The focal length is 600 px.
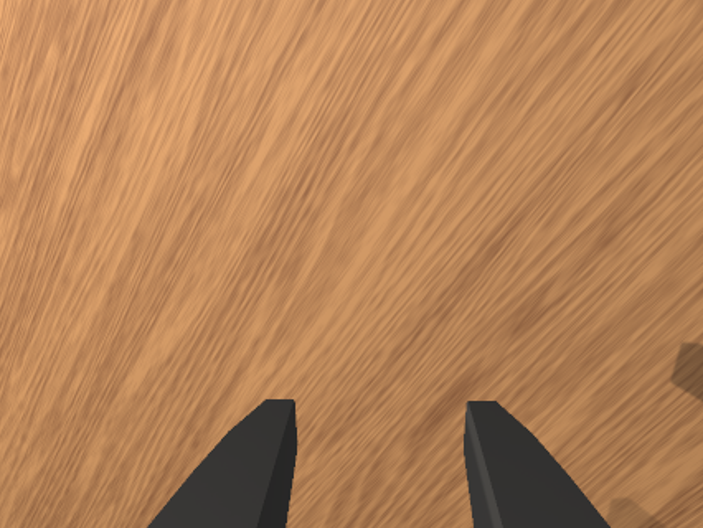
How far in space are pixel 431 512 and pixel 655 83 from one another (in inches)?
8.15

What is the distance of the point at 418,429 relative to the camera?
268 millimetres

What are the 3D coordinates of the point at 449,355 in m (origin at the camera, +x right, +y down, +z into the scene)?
(0.041, 0.038, 0.249)

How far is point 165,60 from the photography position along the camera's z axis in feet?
0.807

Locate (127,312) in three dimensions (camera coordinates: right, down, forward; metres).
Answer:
(-0.110, 0.024, 0.302)

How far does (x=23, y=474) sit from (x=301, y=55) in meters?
0.315

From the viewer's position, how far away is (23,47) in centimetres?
26.7

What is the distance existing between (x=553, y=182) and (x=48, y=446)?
32.0 cm

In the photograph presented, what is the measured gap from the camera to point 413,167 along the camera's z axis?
8.90 inches

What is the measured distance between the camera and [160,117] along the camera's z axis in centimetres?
25.6

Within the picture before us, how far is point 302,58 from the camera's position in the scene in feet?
0.741

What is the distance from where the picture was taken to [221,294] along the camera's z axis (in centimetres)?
27.9

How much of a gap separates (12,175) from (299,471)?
20.0 cm

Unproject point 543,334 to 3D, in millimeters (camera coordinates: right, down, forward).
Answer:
(75, 27, 232)

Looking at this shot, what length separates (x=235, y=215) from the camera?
261mm

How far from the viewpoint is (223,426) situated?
1.010ft
